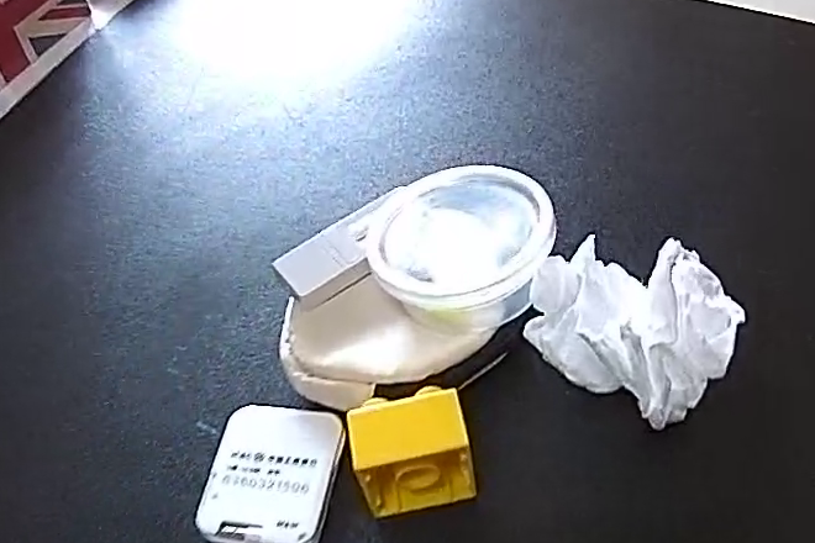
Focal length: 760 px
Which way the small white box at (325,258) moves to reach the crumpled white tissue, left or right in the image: right.
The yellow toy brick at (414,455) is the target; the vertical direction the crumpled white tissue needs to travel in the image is down.
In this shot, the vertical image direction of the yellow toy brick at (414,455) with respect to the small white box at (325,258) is down.
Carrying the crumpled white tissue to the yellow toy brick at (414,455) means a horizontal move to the left in the frame.
